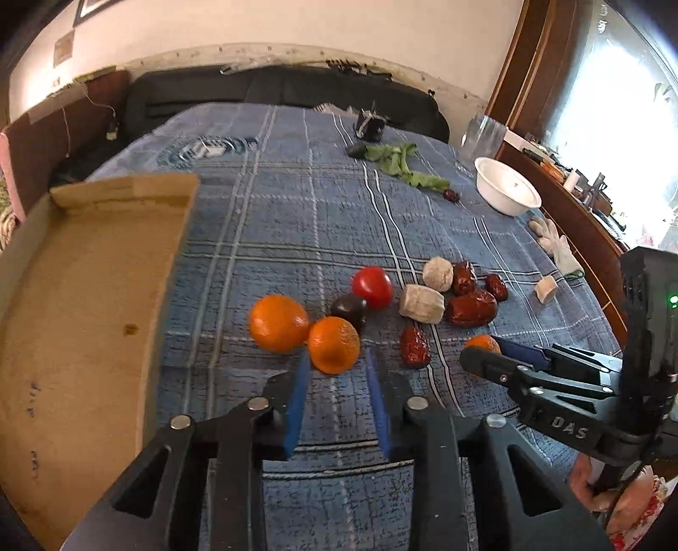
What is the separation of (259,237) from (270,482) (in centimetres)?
18.2

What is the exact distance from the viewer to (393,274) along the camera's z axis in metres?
0.220

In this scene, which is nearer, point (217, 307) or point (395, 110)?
point (217, 307)

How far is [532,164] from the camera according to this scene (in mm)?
711

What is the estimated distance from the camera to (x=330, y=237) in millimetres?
232

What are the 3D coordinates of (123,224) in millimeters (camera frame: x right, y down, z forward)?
(-204, -58, 181)

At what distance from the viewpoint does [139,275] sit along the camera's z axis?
15.4 cm

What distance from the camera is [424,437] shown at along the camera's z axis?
0.060 meters

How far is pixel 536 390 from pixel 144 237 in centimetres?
29.5

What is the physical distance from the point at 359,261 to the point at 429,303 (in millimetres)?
72

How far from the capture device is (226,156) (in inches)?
11.94

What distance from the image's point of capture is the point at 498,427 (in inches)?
2.37

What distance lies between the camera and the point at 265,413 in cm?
7.1

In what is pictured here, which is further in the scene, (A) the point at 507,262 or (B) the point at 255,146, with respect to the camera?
(B) the point at 255,146

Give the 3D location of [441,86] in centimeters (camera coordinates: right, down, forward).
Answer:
(60.4, -116.0, 110.3)

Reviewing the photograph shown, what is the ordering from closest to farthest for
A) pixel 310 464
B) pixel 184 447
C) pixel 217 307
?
1. pixel 184 447
2. pixel 310 464
3. pixel 217 307

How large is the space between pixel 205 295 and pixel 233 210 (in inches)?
4.04

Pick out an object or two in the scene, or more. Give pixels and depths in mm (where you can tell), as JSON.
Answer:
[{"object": "cardboard tray", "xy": [85, 297]}, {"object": "blue plaid cloth", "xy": [297, 212], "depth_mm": 246}, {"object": "orange", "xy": [334, 344], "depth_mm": 132}]
